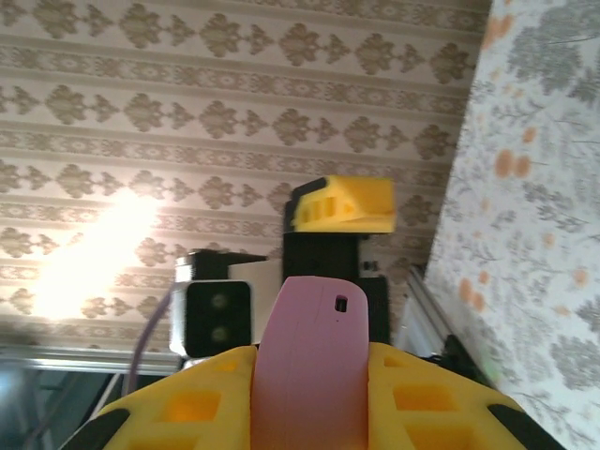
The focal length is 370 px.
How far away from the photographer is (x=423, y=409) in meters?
0.072

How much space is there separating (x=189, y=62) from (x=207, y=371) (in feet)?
2.193

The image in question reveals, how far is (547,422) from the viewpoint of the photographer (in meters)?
0.389

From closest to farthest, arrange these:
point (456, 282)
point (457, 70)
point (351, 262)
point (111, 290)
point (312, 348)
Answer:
point (312, 348) < point (351, 262) < point (456, 282) < point (457, 70) < point (111, 290)

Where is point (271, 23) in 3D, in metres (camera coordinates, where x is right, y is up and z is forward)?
(-0.054, 0.344, 0.623)

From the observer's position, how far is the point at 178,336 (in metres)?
0.195

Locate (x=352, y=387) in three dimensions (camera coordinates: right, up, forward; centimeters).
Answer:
(1.0, -3.3, 7.5)

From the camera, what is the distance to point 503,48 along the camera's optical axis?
51.9 centimetres

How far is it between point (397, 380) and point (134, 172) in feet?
2.396

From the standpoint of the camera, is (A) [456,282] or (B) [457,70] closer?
(A) [456,282]

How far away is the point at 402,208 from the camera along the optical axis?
2.476 ft

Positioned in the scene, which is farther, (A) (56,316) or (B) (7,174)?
(A) (56,316)

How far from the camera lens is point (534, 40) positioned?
457 mm

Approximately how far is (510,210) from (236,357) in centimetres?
49.2

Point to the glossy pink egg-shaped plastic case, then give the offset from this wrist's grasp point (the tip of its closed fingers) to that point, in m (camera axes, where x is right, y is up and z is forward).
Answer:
[309, 366], offset (0.000, 0.006, -0.016)

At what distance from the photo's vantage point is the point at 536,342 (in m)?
0.413

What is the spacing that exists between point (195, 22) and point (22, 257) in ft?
1.943

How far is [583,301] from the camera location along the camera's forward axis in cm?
35.5
